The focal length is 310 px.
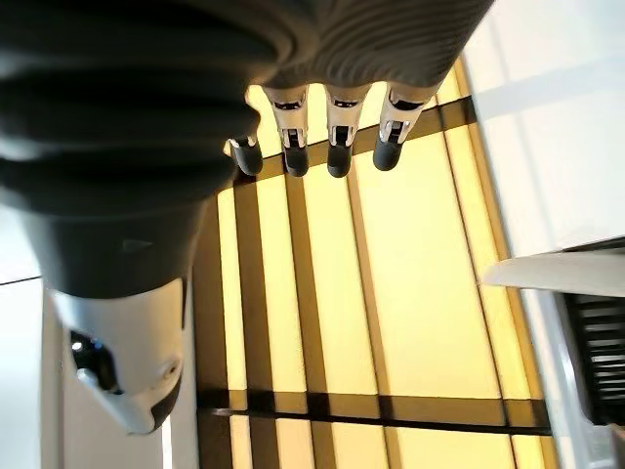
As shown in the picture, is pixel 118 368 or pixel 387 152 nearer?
pixel 118 368

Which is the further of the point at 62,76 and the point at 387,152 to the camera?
the point at 387,152

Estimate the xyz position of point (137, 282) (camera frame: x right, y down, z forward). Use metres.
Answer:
(-0.034, 0.007, 0.066)

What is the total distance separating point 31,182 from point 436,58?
0.09 meters

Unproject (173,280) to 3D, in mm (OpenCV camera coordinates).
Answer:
(-29, 7, 71)

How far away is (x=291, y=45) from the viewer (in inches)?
2.36

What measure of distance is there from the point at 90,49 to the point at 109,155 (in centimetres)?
1.6

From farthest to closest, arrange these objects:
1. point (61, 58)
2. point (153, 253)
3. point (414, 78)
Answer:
point (414, 78), point (153, 253), point (61, 58)

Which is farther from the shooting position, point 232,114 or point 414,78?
point 414,78

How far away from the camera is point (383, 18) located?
65 millimetres

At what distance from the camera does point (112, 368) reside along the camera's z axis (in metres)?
0.07

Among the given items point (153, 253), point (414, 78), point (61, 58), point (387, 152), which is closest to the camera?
point (61, 58)

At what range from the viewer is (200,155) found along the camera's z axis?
62 mm

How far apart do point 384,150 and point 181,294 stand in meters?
0.12

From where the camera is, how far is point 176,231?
0.07 meters

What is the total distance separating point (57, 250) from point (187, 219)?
0.02 metres

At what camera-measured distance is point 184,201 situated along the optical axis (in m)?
0.06

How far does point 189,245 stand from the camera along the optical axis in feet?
0.23

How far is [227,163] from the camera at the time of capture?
6.7 centimetres

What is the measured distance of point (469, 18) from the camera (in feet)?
0.23

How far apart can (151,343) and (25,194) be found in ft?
0.13

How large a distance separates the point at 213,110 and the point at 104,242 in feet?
0.11

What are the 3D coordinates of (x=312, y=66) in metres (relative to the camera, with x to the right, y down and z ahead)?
(0.004, -0.047, 0.079)
